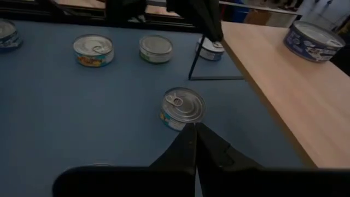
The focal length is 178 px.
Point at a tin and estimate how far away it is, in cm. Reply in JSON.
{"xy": [183, 108], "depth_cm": 32.5}
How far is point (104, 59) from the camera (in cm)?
38.7
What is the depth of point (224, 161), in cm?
6.1
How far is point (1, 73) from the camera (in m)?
0.328
